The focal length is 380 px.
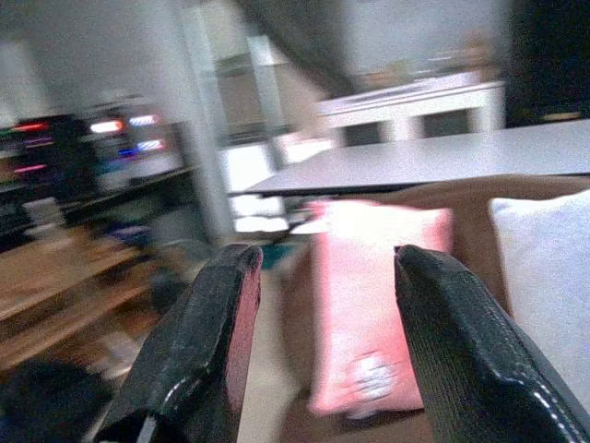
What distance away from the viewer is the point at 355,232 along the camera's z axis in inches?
26.46

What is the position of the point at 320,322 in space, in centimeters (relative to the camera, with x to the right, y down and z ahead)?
(4.0, 19.0, 70.9)

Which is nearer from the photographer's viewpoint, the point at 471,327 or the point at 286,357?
the point at 471,327

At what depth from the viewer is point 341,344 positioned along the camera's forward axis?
0.625m

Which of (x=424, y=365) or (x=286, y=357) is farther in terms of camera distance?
(x=286, y=357)

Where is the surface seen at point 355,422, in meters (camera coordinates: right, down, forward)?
(0.100, 0.354, 0.662)

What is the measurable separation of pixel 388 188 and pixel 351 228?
0.335 m

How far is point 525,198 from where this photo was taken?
2.418ft

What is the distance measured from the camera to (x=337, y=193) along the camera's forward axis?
104.4 centimetres

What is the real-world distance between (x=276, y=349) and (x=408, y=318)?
76.2 cm

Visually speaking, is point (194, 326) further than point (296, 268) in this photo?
No

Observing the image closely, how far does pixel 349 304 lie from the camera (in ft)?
2.094

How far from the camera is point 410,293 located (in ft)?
0.290

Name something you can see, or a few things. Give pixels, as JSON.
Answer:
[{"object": "pink pillow", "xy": [373, 323]}]

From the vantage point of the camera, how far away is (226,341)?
0.197 ft

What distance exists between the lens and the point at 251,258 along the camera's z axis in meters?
0.097

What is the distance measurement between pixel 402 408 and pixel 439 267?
2.094 feet

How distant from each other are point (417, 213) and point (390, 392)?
315 mm
